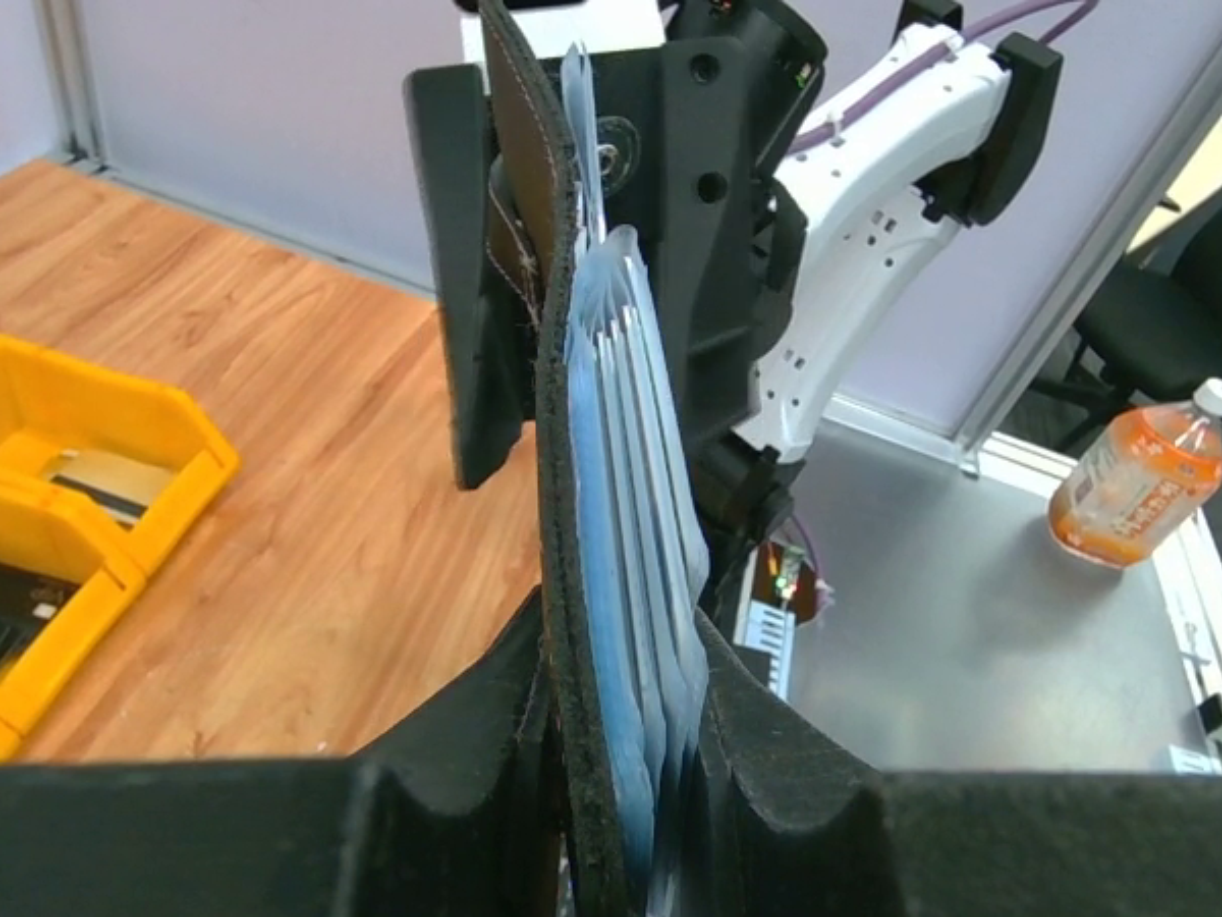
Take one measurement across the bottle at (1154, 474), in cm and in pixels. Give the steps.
True size ≈ 10.6 cm
Edges: (1109, 427), (1191, 512)
Size in the image = √((1191 − 1109)² + (512 − 427)²) = 118 px
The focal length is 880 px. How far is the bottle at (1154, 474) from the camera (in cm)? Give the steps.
Depth = focal length × true size / size in the image = 880 × 10.6 / 118 = 79.1 cm
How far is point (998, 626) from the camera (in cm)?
78.1
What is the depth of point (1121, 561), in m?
0.868
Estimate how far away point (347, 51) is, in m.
0.839
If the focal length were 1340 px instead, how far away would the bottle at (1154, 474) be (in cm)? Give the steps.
Depth = focal length × true size / size in the image = 1340 × 10.6 / 118 = 120.4 cm
